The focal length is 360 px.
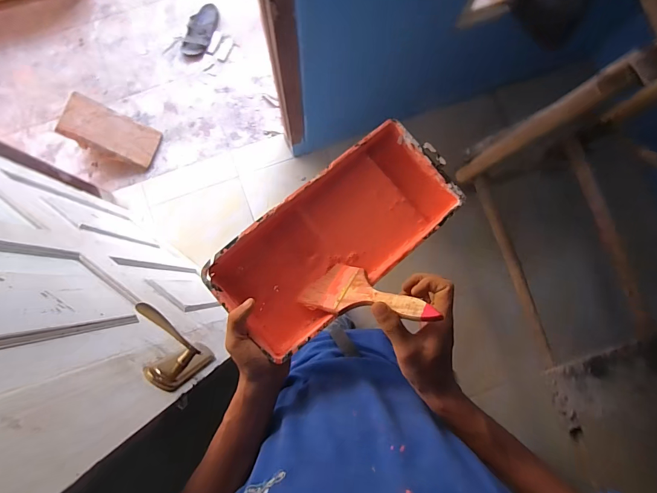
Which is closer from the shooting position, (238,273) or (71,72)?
(238,273)

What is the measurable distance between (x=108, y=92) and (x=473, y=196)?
5.191 feet

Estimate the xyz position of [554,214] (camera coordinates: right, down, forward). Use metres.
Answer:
(0.861, -0.121, 1.363)

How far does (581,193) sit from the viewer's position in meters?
1.28

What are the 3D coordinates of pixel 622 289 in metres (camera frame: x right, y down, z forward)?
(1.006, 0.145, 1.220)

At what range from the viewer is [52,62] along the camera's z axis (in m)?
1.54

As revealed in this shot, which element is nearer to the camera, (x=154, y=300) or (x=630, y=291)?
(x=154, y=300)

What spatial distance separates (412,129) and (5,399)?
5.029 ft

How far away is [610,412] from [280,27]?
148.3cm

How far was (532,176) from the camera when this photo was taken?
137.8 centimetres

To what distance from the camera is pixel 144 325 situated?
62.3cm

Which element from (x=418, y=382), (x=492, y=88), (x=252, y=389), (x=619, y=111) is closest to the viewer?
(x=418, y=382)

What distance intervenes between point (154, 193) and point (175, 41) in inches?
27.08

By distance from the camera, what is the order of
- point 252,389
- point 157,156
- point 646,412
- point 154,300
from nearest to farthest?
point 252,389 < point 154,300 < point 646,412 < point 157,156

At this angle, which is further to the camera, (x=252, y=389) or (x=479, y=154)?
(x=479, y=154)

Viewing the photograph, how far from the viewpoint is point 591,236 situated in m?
1.29

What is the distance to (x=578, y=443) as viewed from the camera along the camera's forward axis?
116.0 centimetres

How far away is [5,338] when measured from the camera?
37.5cm

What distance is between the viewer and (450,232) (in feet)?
4.82

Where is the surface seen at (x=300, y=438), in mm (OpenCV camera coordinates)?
(-29, 200, 372)

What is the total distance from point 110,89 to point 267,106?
0.68 meters

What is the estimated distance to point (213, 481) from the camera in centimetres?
40.7

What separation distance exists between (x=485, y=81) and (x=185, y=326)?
52.00 inches
